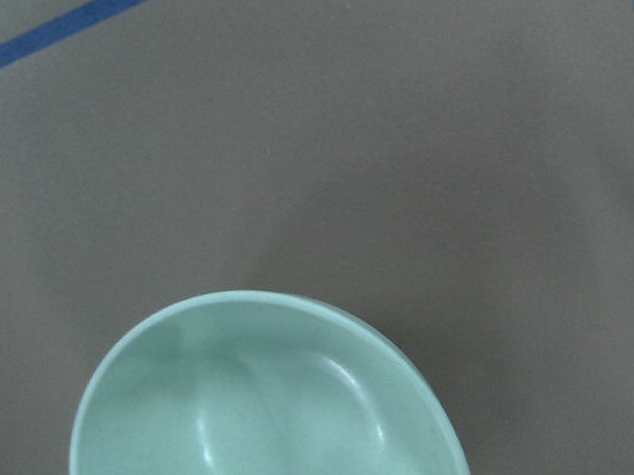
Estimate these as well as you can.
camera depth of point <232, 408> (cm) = 21
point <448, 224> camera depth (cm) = 20
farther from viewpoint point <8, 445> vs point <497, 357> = point <8, 445>
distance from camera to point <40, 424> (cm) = 26
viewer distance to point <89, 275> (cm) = 25
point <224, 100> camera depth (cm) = 22
